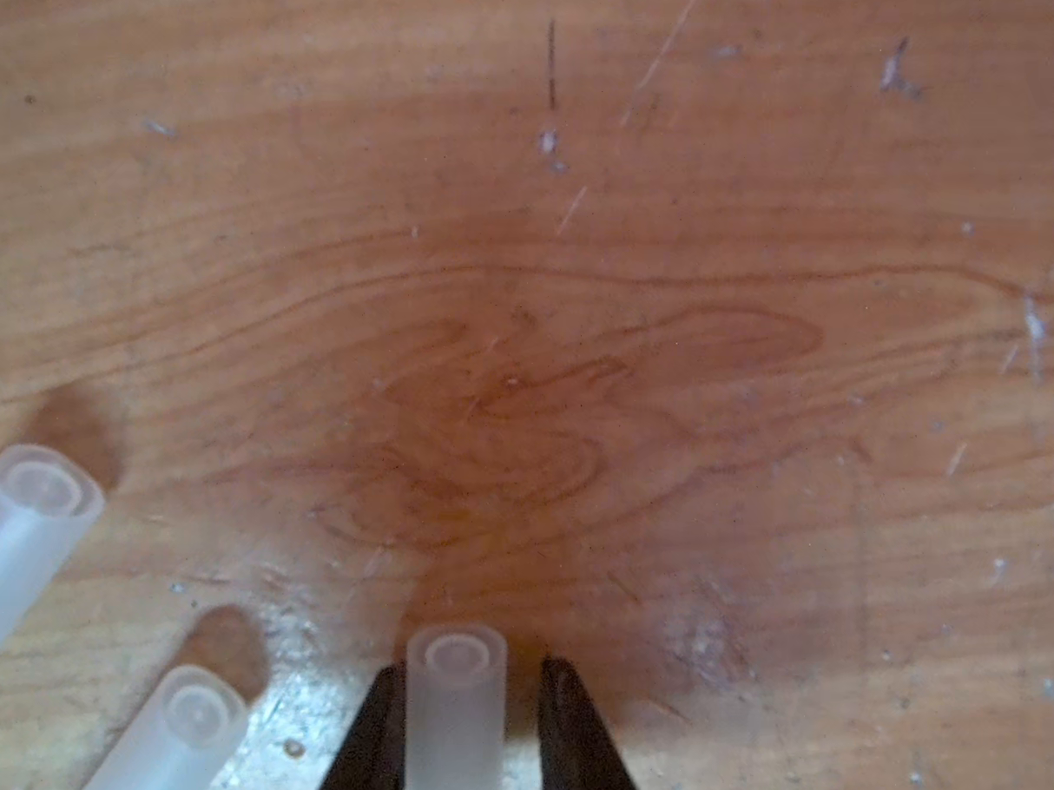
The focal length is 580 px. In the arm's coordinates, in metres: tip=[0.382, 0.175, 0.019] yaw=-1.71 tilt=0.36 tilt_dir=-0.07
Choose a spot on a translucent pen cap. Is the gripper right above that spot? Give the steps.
Translucent pen cap: pixel (30, 512)
Where the gripper would land: (470, 692)
Offset right in the image ≈ -0.060 m
Offset up in the image ≈ 0.032 m
Image right, in the arm's axes = (cos(yaw), sin(yaw)) = (cos(-1.71), sin(-1.71)) = (-0.139, -0.990)
Image up, in the arm's axes = (-sin(yaw), cos(yaw)) = (0.990, -0.139)
Move = offset right * image right + offset up * image up = -0.060 * (-0.139, -0.990) + 0.032 * (0.990, -0.139) = (0.040, 0.055) m
Target = tip + move = (0.382, 0.175) + (0.040, 0.055) = (0.422, 0.230) m
Distance to move = sqrt(0.040^2 + 0.055^2) = 0.068 m
Lined up (within 0.02 m)? 0.068 >= 0.02, so no
